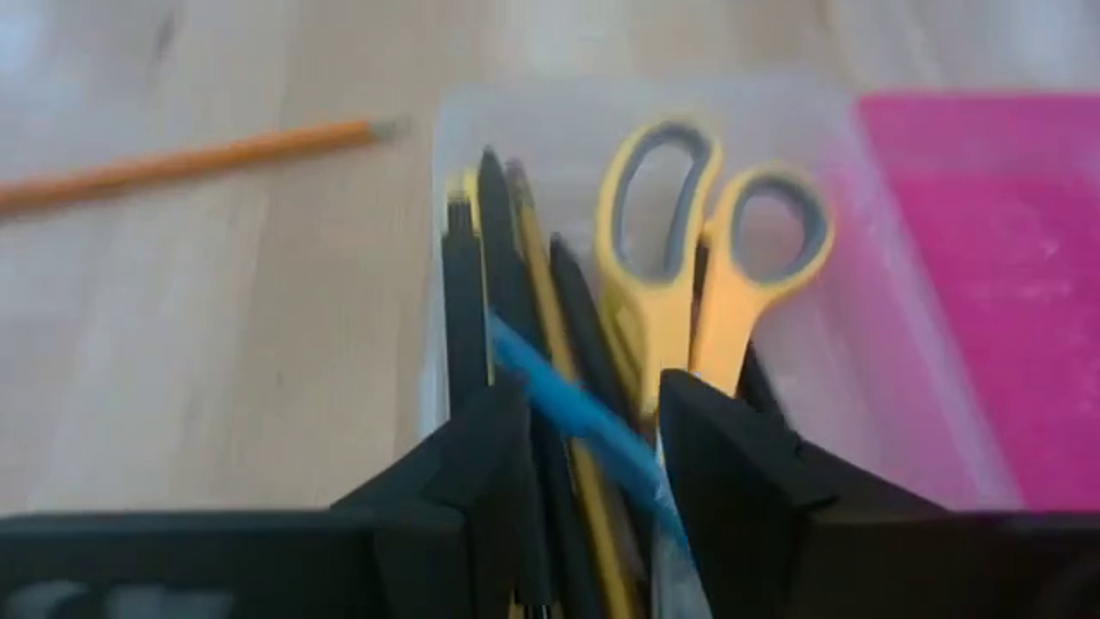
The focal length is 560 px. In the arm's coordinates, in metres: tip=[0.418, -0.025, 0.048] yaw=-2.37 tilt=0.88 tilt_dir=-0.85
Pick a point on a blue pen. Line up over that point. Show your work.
Blue pen: pixel (559, 396)
Spot straight below the gripper: (581, 456)
Error right in the image ≈ -0.006 m
Error up in the image ≈ 0.014 m
Image right, in the arm's axes = (cos(yaw), sin(yaw)) = (cos(-2.37), sin(-2.37)) = (-0.717, -0.697)
Image up, in the arm's axes = (-sin(yaw), cos(yaw)) = (0.697, -0.717)
Move = error right × image right + error up × image up = -0.006 × (-0.717, -0.697) + 0.014 × (0.697, -0.717) = (0.014, -0.006) m
Goal = tip + move = (0.418, -0.025) + (0.014, -0.006) = (0.432, -0.031) m
Length of the move = √(0.014² + (-0.006)²) = 0.015 m
Already lined up (within 0.02 m)? 0.015 < 0.02, so yes
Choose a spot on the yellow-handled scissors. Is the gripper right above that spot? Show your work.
Yellow-handled scissors: pixel (714, 258)
Spot straight below the gripper: (581, 456)
Error right in the image ≈ 0.041 m
Error up in the image ≈ 0.058 m
Image right, in the arm's axes = (cos(yaw), sin(yaw)) = (cos(-2.37), sin(-2.37)) = (-0.717, -0.697)
Image up, in the arm's axes = (-sin(yaw), cos(yaw)) = (0.697, -0.717)
Move = error right × image right + error up × image up = 0.041 × (-0.717, -0.697) + 0.058 × (0.697, -0.717) = (0.011, -0.070) m
Goal = tip + move = (0.418, -0.025) + (0.011, -0.070) = (0.429, -0.095) m
Length of the move = √(0.011² + (-0.070)²) = 0.071 m
Lined up (within 0.02 m)? 0.071 ≥ 0.02, so no
